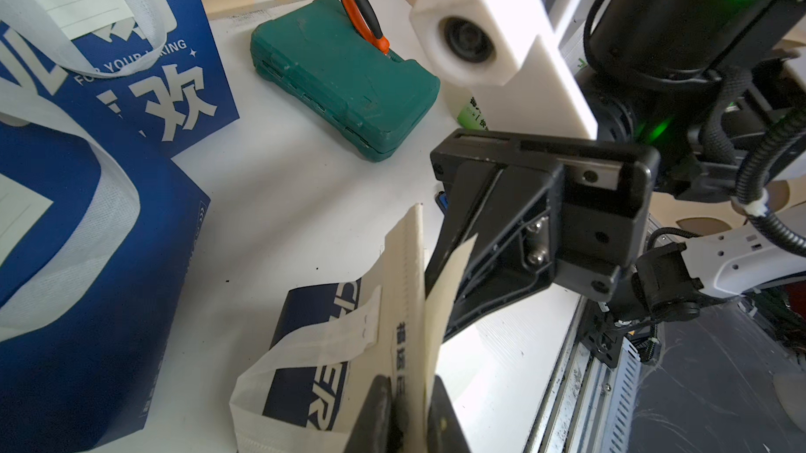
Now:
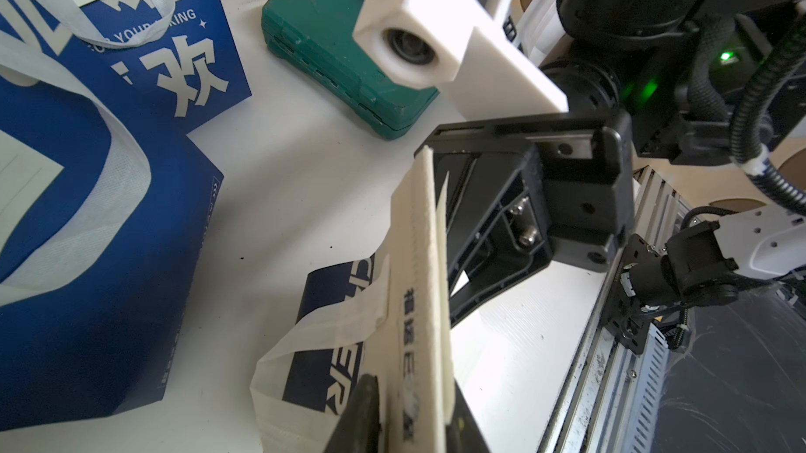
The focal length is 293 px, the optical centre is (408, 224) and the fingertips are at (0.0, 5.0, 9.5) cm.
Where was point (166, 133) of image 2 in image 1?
[154, 163]
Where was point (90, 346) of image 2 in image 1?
[74, 380]
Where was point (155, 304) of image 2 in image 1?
[140, 332]
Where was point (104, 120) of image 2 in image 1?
[96, 156]
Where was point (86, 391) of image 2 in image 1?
[69, 426]
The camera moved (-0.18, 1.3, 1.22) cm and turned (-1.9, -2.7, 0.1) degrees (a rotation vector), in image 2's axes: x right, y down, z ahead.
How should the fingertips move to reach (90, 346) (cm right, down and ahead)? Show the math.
Same point in image 1: (74, 380)
Lens distortion: small
Corrected for the turn = (74, 380) rotated by (1.9, 2.7, -0.1) degrees = (109, 361)
Shift in x = 109 - 90 = 19 px
Pixels from centre = 109 - 408 = -299 px
Depth = (focal length · move right - pixels from centre · move ahead) / shift = (293 · (-0.18) - (-299) · 1.22) / 19 = (-52.74 - (-364.78)) / 19 = 312.04 / 19 = 16.4 cm
Right of the camera ≈ -17.8 cm
Down from the camera ≈ 6.4 cm
Offset = (right, down, depth) - fingertips = (-17.8, 6.4, 16.4) - (0.0, 5.0, 9.5) = (-17.8, 1.4, 6.9) cm
Is that point where the fingertips would close? no
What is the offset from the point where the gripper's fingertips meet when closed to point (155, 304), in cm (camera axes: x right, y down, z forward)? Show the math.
Same point in image 1: (140, 332)
Lens distortion: small, but non-square pixels can throw off triangulation
Depth ≈ 21.2 cm
Right of the camera ≈ -18.3 cm
Down from the camera ≈ 5.4 cm
Offset = (right, down, depth) - fingertips = (-18.3, 5.4, 21.2) - (0.0, 5.0, 9.5) = (-18.3, 0.4, 11.7) cm
Is that point where the fingertips would close? no
